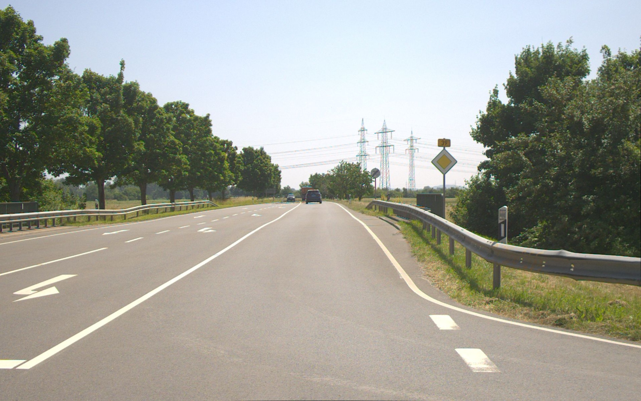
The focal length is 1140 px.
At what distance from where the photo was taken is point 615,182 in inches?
1493

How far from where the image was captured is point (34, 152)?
50491 millimetres

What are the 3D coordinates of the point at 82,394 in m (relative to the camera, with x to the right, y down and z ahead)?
(-1.78, 1.48, 8.63)

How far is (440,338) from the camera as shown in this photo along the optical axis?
39.6ft

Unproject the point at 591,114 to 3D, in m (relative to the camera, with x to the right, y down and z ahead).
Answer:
(8.98, -2.69, 37.67)

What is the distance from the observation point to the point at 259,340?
38.8ft

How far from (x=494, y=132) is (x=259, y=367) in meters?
47.0

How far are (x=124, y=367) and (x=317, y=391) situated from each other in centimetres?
205

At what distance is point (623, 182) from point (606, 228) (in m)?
2.50

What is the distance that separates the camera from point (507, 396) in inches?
341

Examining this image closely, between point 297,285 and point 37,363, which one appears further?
point 297,285

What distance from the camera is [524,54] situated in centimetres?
5635

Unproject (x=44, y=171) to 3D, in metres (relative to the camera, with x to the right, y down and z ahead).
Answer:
(-12.67, -1.14, 52.94)

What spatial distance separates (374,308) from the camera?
49.8 feet

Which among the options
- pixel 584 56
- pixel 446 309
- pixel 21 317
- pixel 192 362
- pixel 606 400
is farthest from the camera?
pixel 584 56

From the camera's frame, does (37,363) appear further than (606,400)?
Yes

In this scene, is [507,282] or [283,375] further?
[507,282]

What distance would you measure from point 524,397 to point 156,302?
26.3ft

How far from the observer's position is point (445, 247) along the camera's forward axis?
26.2 m

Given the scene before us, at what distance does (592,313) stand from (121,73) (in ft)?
191

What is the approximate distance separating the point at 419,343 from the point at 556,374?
220 cm

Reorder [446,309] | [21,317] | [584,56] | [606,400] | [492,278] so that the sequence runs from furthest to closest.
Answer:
[584,56] → [492,278] → [446,309] → [21,317] → [606,400]

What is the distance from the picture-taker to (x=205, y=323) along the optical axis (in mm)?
13314
